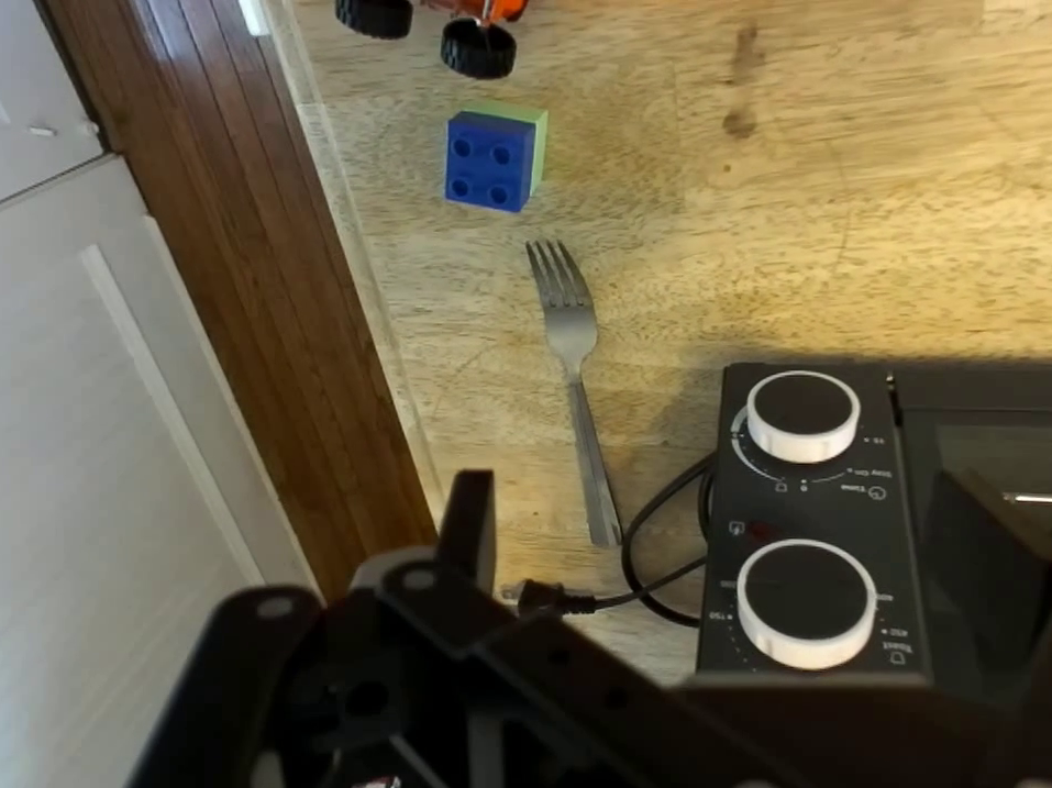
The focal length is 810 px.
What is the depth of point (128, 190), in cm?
156.1
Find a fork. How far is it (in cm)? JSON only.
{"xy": [568, 309], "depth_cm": 39.9}
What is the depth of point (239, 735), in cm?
8.5
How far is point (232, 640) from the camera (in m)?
0.101
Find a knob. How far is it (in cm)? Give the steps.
Location: (807, 597)
Opposite edges: (738, 605), (875, 605)
Apparent size = 875 - 738 = 137 px
Real size ~ 4.1 cm
Distance from the camera = focal length * real size / apparent size = 810 * 4.1 / 137 = 24.2 cm
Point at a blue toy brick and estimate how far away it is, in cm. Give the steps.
Location: (490, 141)
Opposite edges: (483, 206), (493, 116)
Apparent size = sqrt((493 - 483)**2 + (206 - 116)**2) = 91 px
Real size ~ 3.6 cm
Distance from the camera = focal length * real size / apparent size = 810 * 3.6 / 91 = 32.0 cm
